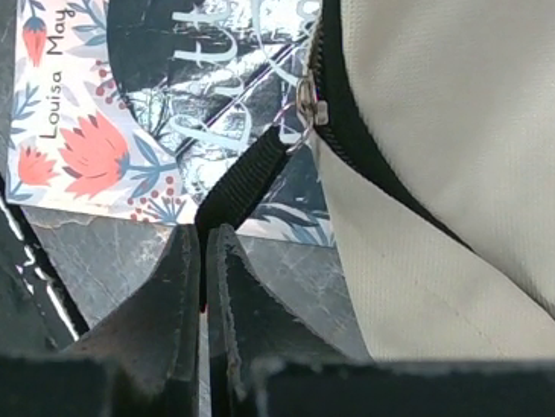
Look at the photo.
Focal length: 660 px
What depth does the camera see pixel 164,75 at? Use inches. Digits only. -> 8.6
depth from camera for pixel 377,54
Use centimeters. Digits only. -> 18.0
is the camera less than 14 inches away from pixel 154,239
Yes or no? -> Yes.
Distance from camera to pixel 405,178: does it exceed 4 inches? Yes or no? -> Yes.
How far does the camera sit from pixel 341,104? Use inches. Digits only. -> 7.4
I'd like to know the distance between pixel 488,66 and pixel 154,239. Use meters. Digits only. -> 0.134
